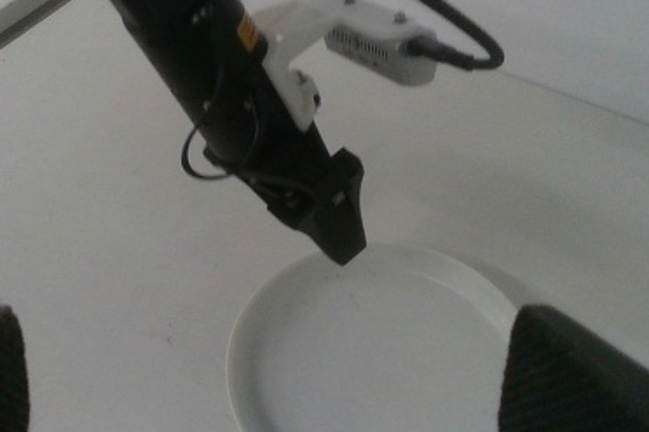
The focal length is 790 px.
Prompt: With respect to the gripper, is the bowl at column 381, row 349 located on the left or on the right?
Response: right

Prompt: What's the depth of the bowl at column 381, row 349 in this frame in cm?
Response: about 51.2 centimeters

